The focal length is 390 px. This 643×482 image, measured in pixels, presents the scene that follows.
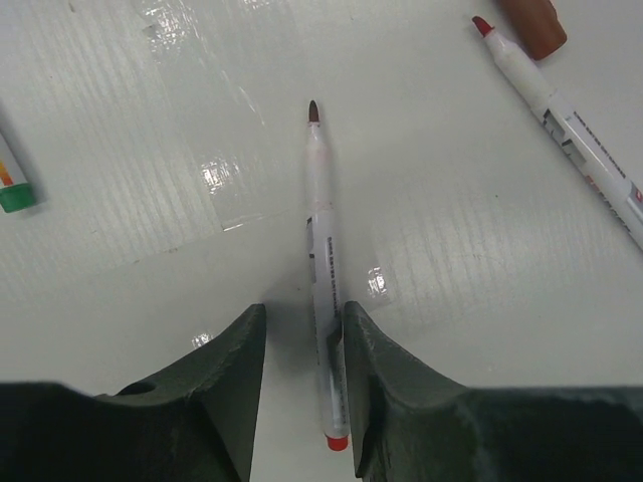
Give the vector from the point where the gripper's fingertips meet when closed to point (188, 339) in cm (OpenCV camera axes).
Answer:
(-4.6, 1.2, 0.4)

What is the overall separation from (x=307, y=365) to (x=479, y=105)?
11.6 centimetres

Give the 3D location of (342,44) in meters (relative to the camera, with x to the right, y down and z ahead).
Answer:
(0.005, -0.066, 0.127)

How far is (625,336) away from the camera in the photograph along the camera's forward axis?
0.159m

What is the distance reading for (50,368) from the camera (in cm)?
15.2

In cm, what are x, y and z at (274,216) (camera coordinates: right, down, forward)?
(-1.9, -1.0, 14.1)

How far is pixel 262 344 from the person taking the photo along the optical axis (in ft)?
0.417

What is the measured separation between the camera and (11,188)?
0.128m

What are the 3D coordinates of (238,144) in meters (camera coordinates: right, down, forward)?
(-0.030, -0.034, 0.134)

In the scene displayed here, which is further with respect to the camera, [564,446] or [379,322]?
[379,322]

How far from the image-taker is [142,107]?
0.426ft

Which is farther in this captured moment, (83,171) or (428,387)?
(83,171)

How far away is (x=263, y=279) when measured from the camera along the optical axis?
5.77 inches

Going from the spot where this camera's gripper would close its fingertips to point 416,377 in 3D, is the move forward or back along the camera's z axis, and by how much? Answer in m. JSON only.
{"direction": "back", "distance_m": 0.066}

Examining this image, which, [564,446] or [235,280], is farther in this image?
[235,280]

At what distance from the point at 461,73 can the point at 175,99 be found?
0.317 feet

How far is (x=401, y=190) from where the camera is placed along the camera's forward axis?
0.140m

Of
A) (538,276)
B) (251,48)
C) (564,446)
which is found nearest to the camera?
(564,446)

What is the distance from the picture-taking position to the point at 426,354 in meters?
0.157

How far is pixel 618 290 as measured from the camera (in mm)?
154

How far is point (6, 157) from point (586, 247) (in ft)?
0.687

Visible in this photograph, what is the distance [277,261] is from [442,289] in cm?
6.4

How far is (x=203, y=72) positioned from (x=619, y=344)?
19.2 centimetres

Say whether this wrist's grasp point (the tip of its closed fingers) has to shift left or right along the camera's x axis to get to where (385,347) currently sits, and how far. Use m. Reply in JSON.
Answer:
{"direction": "right", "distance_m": 0.023}

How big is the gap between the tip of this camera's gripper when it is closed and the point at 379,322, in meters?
0.030

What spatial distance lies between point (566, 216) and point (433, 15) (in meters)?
0.086

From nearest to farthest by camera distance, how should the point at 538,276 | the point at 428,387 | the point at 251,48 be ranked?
1. the point at 428,387
2. the point at 251,48
3. the point at 538,276
